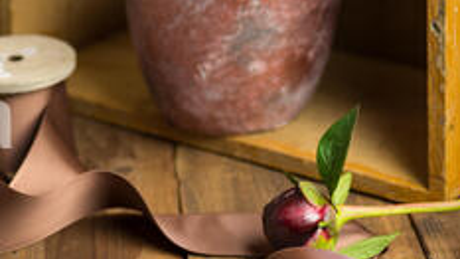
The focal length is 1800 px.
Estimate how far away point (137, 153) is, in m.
1.126
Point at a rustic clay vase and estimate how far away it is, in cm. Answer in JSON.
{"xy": [226, 10], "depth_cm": 108.7}
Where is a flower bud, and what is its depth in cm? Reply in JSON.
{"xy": [293, 220], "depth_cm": 95.7}
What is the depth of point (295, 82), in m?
1.120
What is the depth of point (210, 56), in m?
1.095
